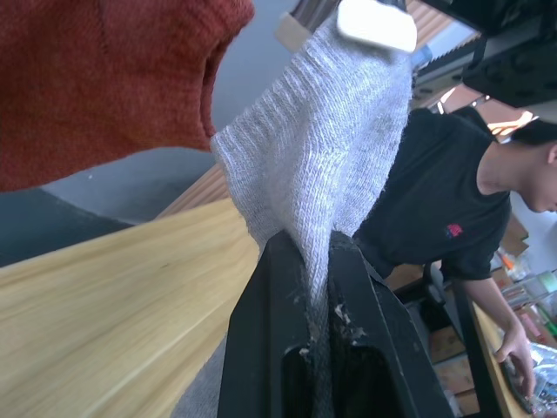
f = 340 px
Operator: Tell me how far into the scene the spot at (x=103, y=273) sits, measured from the camera. Use meters.
Robot: 0.240 meters
Operator: Please compare the spot at (x=350, y=76) and the spot at (x=489, y=274) and say which is nearer to the camera.
Robot: The spot at (x=350, y=76)
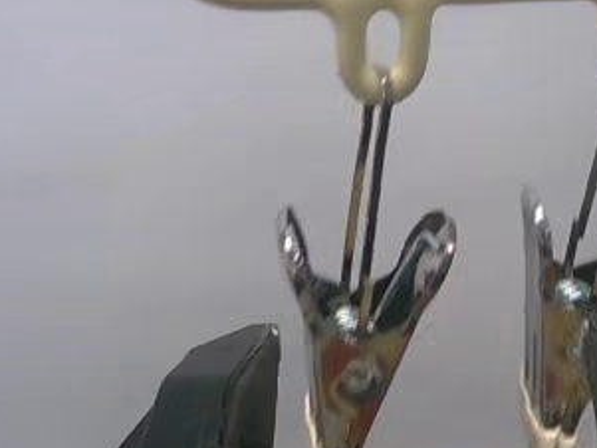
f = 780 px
Operator: Tell me how far into the scene the spot at (x=336, y=0) sits, measured from the camera. Use meters.
Robot: 0.147 meters
Operator: Please compare the spot at (x=209, y=391) and the spot at (x=356, y=24) and say which is nearer to the camera.
Robot: The spot at (x=209, y=391)
